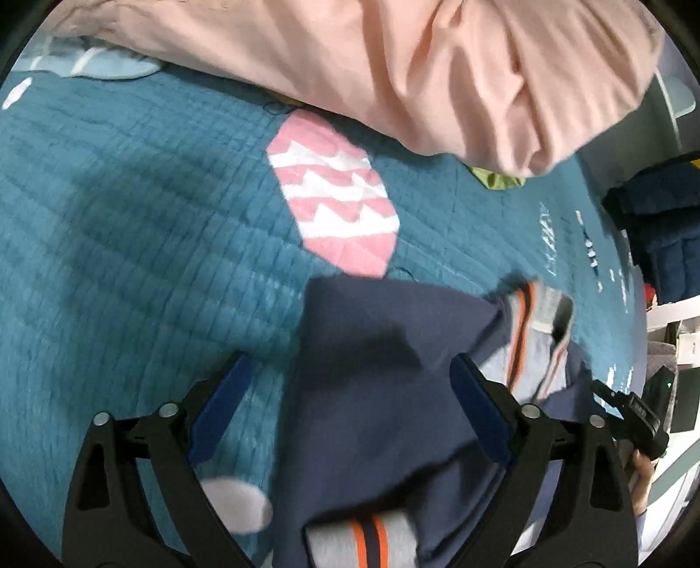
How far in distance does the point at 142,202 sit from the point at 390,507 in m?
0.204

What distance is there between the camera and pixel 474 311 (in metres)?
0.158

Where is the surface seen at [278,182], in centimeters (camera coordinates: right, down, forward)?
(-3.4, -4.8, 12.1)

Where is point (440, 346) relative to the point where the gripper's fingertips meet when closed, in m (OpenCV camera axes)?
(0.052, 0.001, 0.011)

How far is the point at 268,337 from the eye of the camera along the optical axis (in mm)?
109

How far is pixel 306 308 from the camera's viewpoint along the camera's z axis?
118mm

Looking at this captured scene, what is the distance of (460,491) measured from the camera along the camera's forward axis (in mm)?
125

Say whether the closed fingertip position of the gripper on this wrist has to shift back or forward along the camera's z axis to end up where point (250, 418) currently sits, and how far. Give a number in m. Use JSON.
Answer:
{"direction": "back", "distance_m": 0.032}

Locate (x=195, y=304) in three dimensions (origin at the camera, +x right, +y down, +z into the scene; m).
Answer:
(-0.063, 0.009, 0.097)

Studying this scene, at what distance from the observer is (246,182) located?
115mm

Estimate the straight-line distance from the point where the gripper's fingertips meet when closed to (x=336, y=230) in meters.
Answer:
0.061

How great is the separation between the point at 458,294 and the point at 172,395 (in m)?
0.163

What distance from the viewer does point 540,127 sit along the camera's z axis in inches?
3.39

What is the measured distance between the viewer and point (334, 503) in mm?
99

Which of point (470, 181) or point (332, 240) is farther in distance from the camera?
point (470, 181)

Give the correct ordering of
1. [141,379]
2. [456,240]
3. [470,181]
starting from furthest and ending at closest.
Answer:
[470,181]
[456,240]
[141,379]

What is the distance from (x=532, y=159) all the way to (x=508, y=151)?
0.018 meters

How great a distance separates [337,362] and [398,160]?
128 mm

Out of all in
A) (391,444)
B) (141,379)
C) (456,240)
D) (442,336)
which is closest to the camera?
(141,379)

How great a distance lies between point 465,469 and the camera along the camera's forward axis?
131 millimetres

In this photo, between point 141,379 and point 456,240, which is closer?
point 141,379

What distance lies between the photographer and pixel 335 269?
127 mm

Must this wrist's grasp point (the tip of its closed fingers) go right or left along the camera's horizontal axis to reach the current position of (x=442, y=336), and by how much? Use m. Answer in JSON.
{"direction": "right", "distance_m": 0.054}

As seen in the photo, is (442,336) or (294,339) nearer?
(294,339)

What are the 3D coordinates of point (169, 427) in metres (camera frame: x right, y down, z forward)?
(-0.052, 0.042, 0.056)

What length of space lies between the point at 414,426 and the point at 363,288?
78 mm
